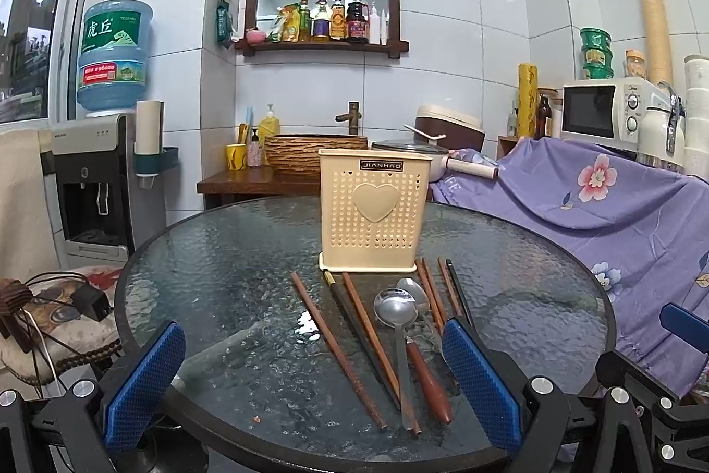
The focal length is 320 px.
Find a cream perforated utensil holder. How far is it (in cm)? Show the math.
Location: (371, 191)
Edges: (321, 210), (423, 212)
Apparent size = √((423 - 321)² + (212 - 210)²) = 102 px
Physical size ≈ 13.1 cm
Depth = focal length × physical size / apparent size = 320 × 13.1 / 102 = 41.1 cm
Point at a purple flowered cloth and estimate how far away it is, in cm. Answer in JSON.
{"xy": [583, 191], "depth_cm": 72.6}
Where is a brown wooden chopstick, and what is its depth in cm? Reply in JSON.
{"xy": [380, 422], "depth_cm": 19.4}
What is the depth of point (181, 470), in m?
0.683
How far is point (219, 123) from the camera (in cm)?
121.7
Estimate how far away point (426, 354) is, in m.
0.266
